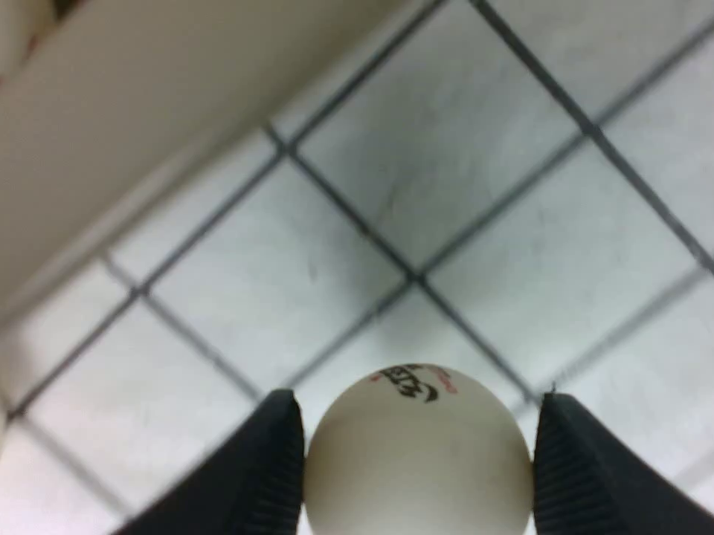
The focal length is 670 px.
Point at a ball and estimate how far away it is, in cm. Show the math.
Pixel: (417, 458)
Edge pixels: (309, 449), (527, 449)
Apparent span = 527 - 309 = 218 px
Physical span: about 3.6 cm
Depth = focal length * physical span / apparent span = 670 * 3.6 / 218 = 11.1 cm
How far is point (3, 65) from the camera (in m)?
0.123
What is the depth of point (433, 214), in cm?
13.7
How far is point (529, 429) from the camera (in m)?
0.148
